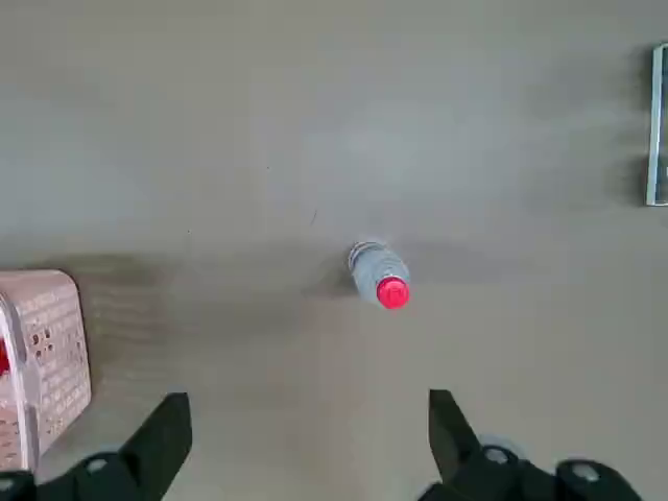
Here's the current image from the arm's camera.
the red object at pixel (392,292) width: 0.033 meters.
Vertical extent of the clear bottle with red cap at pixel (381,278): 0.198 meters.
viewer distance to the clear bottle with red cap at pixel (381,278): 0.434 meters.
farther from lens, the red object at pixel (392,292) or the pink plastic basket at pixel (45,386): The pink plastic basket.
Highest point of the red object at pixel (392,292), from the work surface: 0.199 meters.
